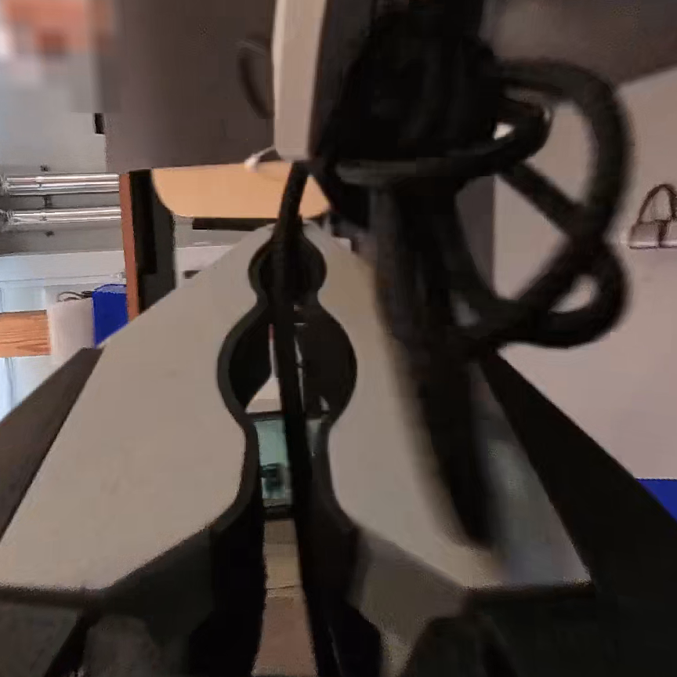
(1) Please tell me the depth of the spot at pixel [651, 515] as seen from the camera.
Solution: 3.0 inches
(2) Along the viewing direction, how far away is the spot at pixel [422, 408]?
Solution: 3.4 inches
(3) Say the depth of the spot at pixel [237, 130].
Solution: 21.7 inches
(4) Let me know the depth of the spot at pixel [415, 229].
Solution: 3.4 inches
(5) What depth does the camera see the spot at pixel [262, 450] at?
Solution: 190.5 inches
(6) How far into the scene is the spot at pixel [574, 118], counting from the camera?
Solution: 18.3 inches
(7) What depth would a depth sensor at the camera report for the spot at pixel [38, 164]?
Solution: 170.8 inches
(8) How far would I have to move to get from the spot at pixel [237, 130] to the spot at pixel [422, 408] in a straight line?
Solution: 20.4 inches
